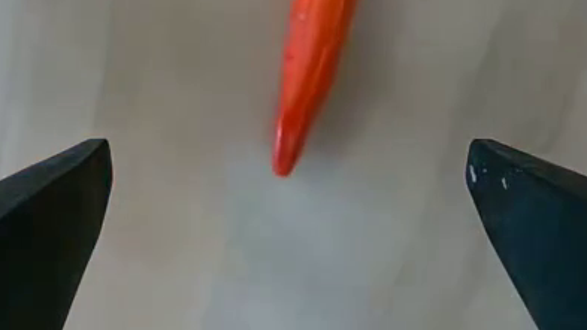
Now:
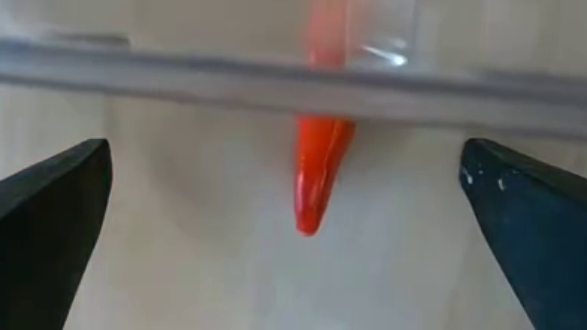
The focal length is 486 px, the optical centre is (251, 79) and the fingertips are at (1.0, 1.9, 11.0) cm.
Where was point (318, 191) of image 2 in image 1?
[294, 141]
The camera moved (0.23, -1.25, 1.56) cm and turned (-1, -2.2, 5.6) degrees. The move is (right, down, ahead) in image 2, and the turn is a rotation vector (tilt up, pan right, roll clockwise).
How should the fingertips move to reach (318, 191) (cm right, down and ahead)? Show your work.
Same point in image 1: (294, 141)
Lens distortion: small
Corrected for the turn = (294, 141) rotated by (1, 2.2, -5.6) degrees = (318, 127)
Disparity in y = 127 - 191 = -64 px
Pixels from centre = 127 - 79 = 48 px
Depth = (focal length * move down - pixels from centre * move ahead) / disparity = (486 * (-1.25) - 48 * 1.56) / (-64) = (-607.5 - 74.88) / (-64) = -682.38 / (-64) = 10.7 cm
Right of the camera = (x - centre x) * depth / focal length = (318 - 251) * 10.7 / 486 = 1.5 cm
Down from the camera = (y - centre y) * depth / focal length = (191 - 79) * 10.7 / 486 = 2.5 cm
From the fingertips = (right, down, depth) - fingertips = (1.5, 2.5, 10.7) - (1.0, 1.9, 11.0) = (0.5, 0.6, -0.3) cm
Between the fingers? yes
